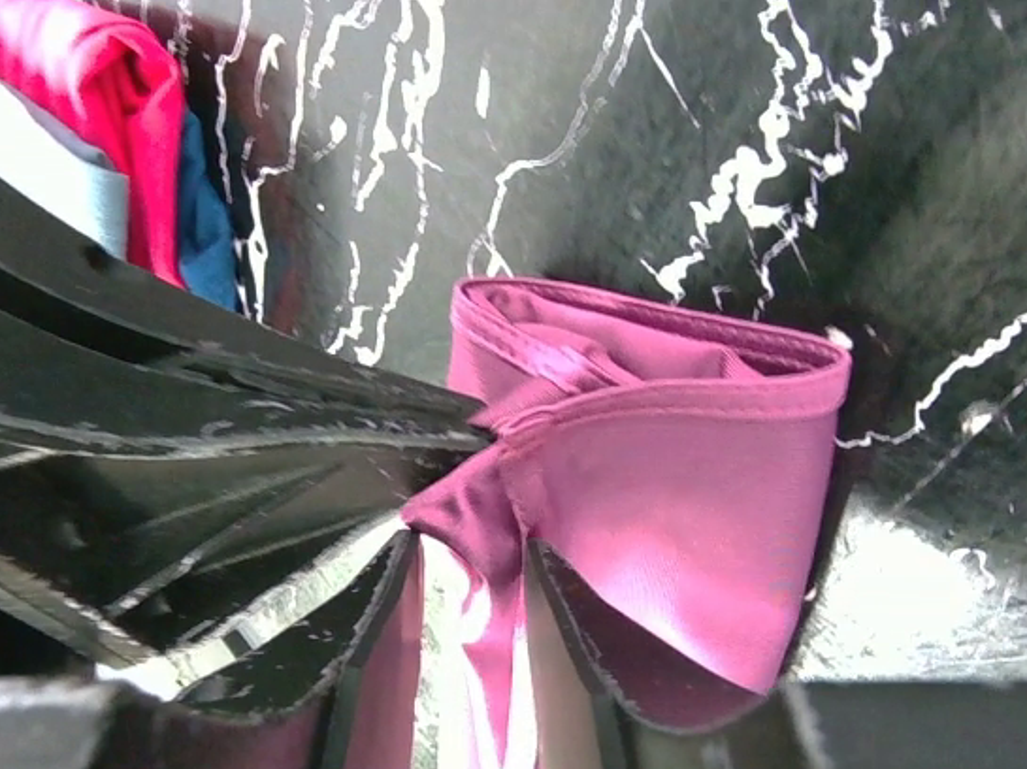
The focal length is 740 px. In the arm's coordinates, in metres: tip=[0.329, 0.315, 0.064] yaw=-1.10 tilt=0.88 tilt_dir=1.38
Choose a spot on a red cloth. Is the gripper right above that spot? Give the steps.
Red cloth: pixel (93, 65)
Spot straight below the gripper: (466, 550)
Error right in the picture ≈ -0.179 m
Error up in the picture ≈ 0.105 m
Picture right, in the arm's axes = (cos(yaw), sin(yaw)) = (cos(-1.10), sin(-1.10)) = (0.454, -0.891)
Picture up, in the arm's axes = (-sin(yaw), cos(yaw)) = (0.891, 0.454)
Move = error right · picture right + error up · picture up = -0.179 · (0.454, -0.891) + 0.105 · (0.891, 0.454) = (0.012, 0.207) m
Goal = tip + move = (0.329, 0.315) + (0.012, 0.207) = (0.341, 0.522) m
Distance to move = √(0.012² + 0.207²) = 0.207 m
Lined up (within 0.02 m)? 0.207 ≥ 0.02, so no
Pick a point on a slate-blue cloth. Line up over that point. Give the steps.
Slate-blue cloth: pixel (206, 229)
Spot straight below the gripper: (466, 550)
Error right in the picture ≈ -0.178 m
Error up in the picture ≈ 0.051 m
Picture right, in the arm's axes = (cos(yaw), sin(yaw)) = (cos(-1.10), sin(-1.10)) = (0.454, -0.891)
Picture up, in the arm's axes = (-sin(yaw), cos(yaw)) = (0.891, 0.454)
Move = error right · picture right + error up · picture up = -0.178 · (0.454, -0.891) + 0.051 · (0.891, 0.454) = (-0.035, 0.182) m
Goal = tip + move = (0.329, 0.315) + (-0.035, 0.182) = (0.294, 0.497) m
Distance to move = √((-0.035)² + 0.182²) = 0.185 m
Lined up before moving (within 0.02 m)? 0.185 ≥ 0.02, so no
